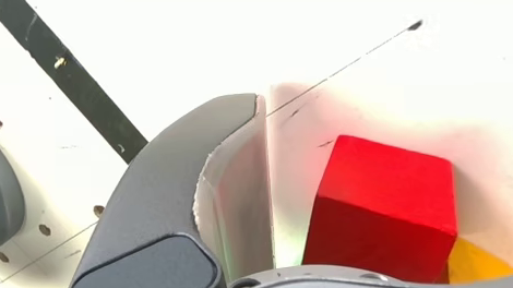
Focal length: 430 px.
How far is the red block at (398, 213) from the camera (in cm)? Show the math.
True size ≈ 3.9 cm
Endpoints: (316, 197), (455, 225)
Size in pixels = sqrt((455 - 316)^2 + (225 - 197)^2) = 142 px
Distance from the camera = focal length * true size / size in pixels = 430 * 3.9 / 142 = 11.8 cm
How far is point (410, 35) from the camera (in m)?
0.13
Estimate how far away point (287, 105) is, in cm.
15.8
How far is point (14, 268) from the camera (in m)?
0.28
